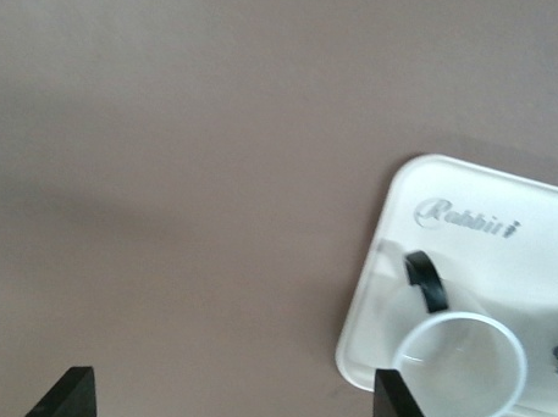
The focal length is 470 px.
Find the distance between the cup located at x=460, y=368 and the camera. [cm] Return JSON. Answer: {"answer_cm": 40.6}
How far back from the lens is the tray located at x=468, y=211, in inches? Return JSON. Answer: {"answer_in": 15.9}
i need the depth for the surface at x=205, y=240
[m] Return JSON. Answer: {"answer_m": 0.420}
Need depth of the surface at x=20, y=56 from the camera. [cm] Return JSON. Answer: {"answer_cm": 39.3}
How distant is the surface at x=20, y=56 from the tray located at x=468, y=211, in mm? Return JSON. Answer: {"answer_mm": 401}
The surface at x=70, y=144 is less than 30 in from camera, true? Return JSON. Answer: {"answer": true}
